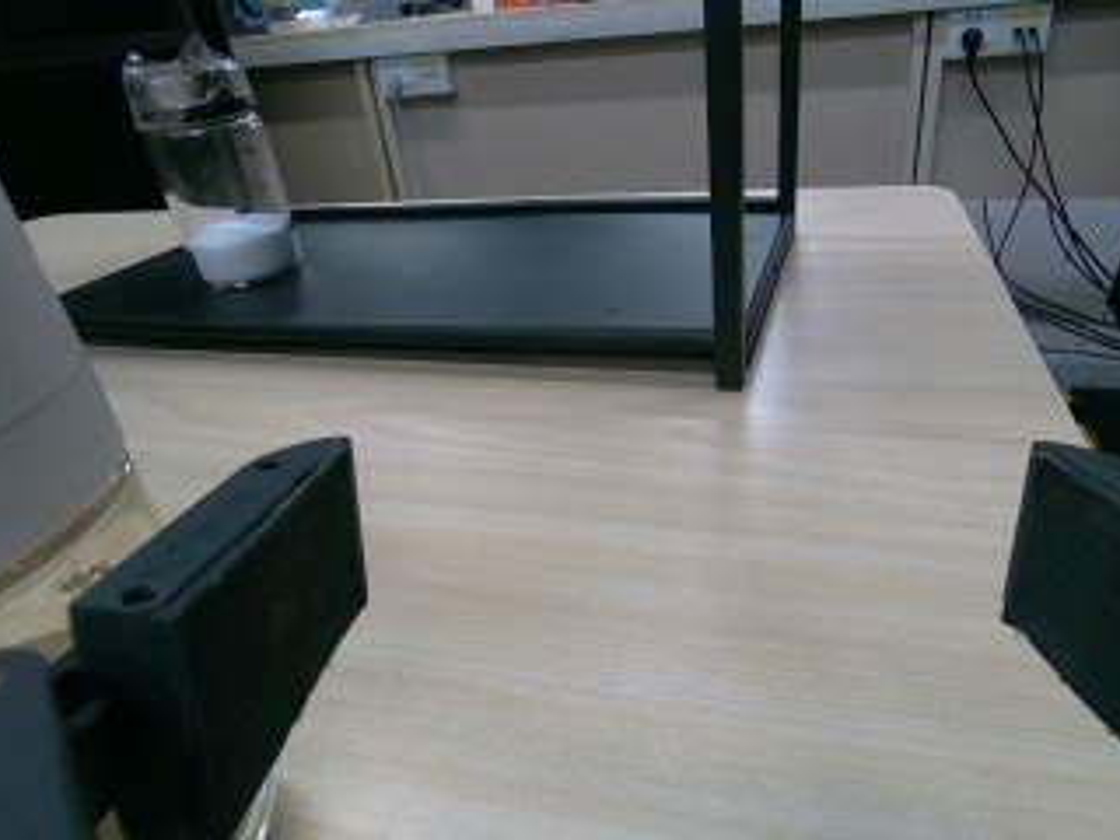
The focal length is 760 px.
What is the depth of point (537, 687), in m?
0.170
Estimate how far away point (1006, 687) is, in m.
0.158
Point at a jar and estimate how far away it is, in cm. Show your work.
Location: (222, 166)
Opposite edges: (157, 181), (266, 142)
Size in pixels = sqrt((266 - 157)**2 + (181 - 142)**2) = 116 px
Real size ~ 5.9 cm
Depth = focal length * real size / size in pixels = 760 * 5.9 / 116 = 38.7 cm
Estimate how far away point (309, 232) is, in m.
0.509
